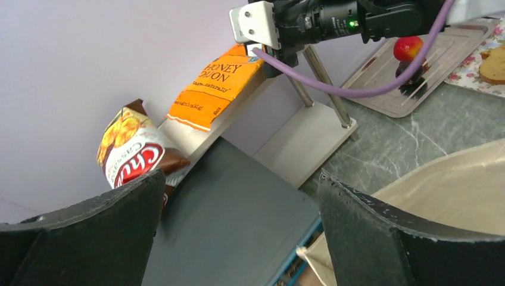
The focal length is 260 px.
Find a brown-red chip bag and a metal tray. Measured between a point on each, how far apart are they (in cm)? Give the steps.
Brown-red chip bag: at (137, 150), depth ≈ 42.7 cm
Metal tray: at (461, 37), depth ≈ 69.5 cm
Offset across the image ≈ 82.2 cm
Depth offset = 69.5 - 42.7 = 26.8 cm
Total distance = √(offset across the image² + depth offset²) = √(82.2² + 26.8²) = 86.5 cm
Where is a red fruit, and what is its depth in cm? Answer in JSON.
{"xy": [409, 44], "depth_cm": 70.4}
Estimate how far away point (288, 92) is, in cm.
77.2
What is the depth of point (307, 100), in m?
0.781
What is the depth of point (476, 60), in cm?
63.7
